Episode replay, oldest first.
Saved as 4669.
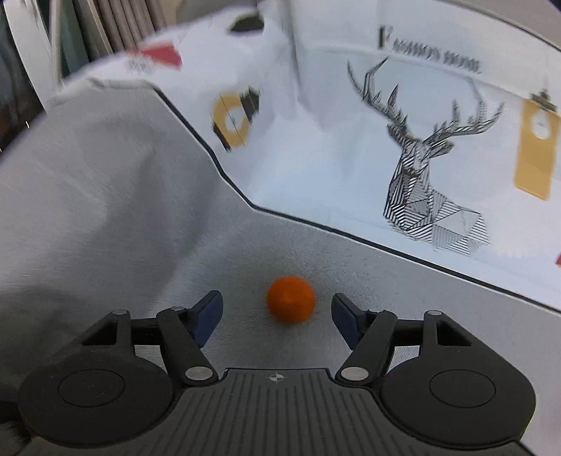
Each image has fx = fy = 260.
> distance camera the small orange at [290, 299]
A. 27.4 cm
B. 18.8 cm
B. 18.8 cm
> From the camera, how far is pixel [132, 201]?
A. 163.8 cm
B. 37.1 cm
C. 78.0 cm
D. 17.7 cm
D. 17.7 cm
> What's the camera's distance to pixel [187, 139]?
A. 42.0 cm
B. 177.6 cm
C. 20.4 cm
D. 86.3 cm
C. 20.4 cm
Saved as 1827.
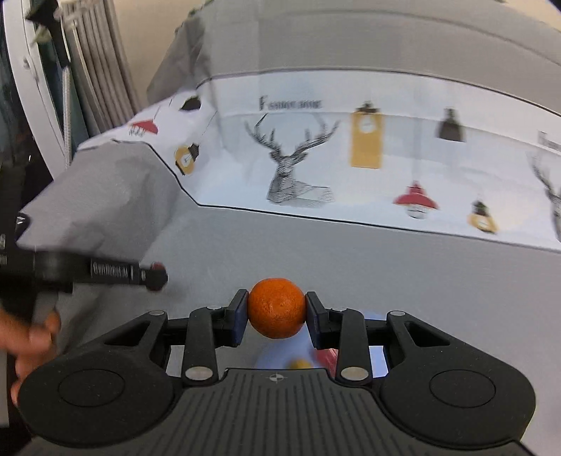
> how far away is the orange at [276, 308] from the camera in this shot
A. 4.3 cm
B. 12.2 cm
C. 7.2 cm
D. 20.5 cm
B. 12.2 cm
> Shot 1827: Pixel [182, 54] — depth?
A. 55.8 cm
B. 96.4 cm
A. 55.8 cm
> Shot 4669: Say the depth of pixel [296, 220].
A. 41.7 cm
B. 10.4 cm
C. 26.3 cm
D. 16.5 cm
C. 26.3 cm
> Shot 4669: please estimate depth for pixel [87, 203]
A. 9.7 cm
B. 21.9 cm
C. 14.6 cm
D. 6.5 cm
C. 14.6 cm
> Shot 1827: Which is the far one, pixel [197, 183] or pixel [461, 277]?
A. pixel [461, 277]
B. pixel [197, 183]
B. pixel [197, 183]
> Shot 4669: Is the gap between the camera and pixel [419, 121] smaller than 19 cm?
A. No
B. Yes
A. No
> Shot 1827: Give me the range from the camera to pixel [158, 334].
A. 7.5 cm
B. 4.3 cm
A. 7.5 cm
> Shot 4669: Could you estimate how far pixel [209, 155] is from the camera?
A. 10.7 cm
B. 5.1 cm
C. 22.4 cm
C. 22.4 cm
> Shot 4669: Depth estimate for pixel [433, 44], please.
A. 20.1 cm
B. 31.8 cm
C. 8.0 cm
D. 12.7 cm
A. 20.1 cm
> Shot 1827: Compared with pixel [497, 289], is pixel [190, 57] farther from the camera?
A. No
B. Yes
B. Yes
